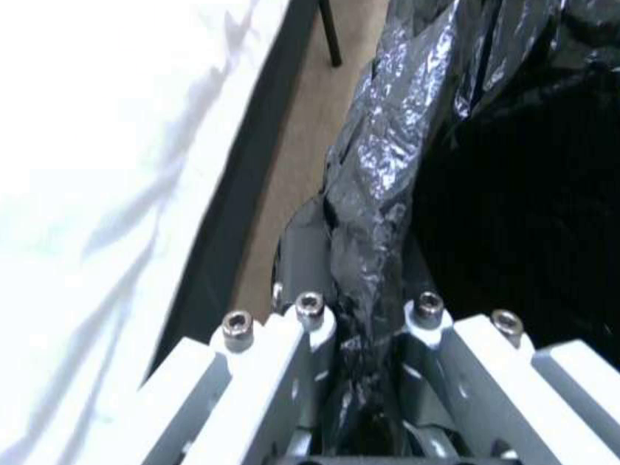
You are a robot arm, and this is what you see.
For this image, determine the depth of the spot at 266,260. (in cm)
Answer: 72.0 cm
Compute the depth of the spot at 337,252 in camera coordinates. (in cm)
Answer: 10.3 cm
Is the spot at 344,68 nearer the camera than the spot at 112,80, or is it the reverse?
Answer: the spot at 112,80
